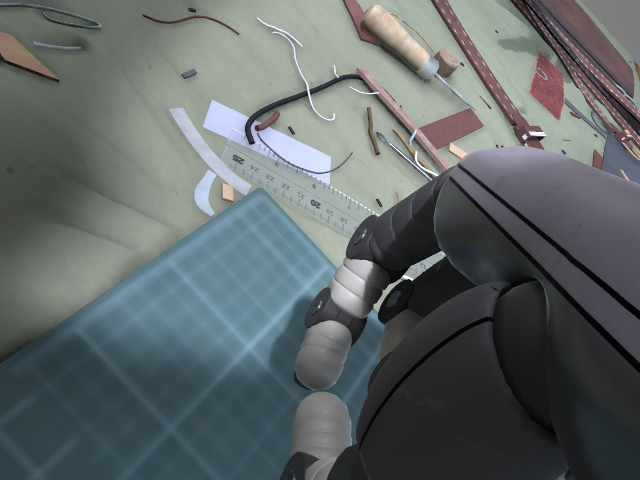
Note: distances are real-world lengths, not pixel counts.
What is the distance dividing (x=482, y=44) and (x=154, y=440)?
1.824 ft

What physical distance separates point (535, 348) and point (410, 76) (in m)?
0.423

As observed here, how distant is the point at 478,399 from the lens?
7.3 centimetres

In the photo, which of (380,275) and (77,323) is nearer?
(380,275)

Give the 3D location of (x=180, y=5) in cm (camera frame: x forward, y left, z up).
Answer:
(33.2, 8.5, 14.3)

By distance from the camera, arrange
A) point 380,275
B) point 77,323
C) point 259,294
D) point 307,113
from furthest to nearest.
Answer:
1. point 307,113
2. point 259,294
3. point 77,323
4. point 380,275

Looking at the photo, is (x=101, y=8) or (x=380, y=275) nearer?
(x=380, y=275)

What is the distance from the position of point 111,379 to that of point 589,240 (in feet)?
0.571

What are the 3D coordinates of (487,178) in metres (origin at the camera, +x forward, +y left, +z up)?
(0.105, -0.032, 0.012)

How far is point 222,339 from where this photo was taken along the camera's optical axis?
0.229 m

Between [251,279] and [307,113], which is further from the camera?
[307,113]

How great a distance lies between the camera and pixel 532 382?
0.233 feet

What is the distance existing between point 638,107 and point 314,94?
68.1 cm

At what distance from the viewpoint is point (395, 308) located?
161 millimetres

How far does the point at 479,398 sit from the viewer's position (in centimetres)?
7.3

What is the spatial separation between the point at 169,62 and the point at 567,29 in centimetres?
76.1

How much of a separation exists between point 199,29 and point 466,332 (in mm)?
305

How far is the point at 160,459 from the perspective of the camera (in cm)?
19.1

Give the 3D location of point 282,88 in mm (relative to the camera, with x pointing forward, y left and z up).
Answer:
(347, 24, 97)

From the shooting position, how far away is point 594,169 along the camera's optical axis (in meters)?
0.095

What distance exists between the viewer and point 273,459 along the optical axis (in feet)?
0.704

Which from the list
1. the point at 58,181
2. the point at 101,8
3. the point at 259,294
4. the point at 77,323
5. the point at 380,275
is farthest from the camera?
the point at 101,8

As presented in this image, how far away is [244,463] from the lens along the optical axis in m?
0.207
